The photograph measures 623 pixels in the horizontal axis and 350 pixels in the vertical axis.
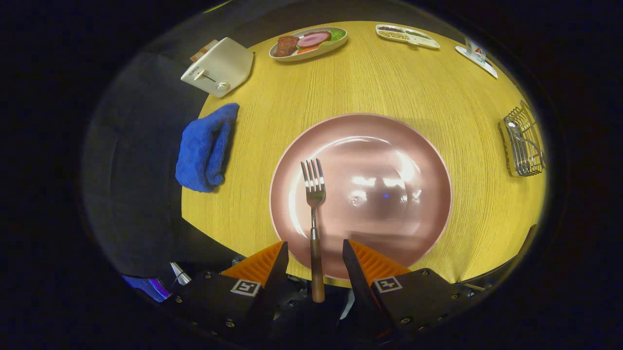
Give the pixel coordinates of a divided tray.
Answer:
(406, 36)

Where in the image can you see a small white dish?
(487, 67)

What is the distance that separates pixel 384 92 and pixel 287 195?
0.684 ft

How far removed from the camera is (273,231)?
0.682 feet

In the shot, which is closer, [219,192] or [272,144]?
[272,144]

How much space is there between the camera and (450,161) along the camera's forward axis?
0.135 m

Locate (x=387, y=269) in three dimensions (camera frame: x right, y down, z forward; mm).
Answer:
(48, 68, 83)

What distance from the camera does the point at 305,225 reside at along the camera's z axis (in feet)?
0.603

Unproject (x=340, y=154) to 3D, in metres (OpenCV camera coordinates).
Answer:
(0.029, -0.035, 0.177)

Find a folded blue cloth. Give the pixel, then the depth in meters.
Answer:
(207, 148), 0.216 meters

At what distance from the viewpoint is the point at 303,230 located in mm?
183

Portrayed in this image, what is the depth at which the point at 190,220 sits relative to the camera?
1.038 feet

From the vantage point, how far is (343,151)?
176mm

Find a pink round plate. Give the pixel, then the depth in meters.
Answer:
(389, 146), 0.155 meters

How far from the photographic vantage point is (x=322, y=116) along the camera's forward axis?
20.0 centimetres

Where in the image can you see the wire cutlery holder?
[523, 143]

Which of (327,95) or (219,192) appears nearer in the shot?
(327,95)

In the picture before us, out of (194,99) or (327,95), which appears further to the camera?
(194,99)

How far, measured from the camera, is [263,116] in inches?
9.46

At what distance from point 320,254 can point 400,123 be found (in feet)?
0.566

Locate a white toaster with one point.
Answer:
(218, 68)

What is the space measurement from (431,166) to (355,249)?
0.117 m

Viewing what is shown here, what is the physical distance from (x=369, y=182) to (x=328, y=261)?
4.44 inches
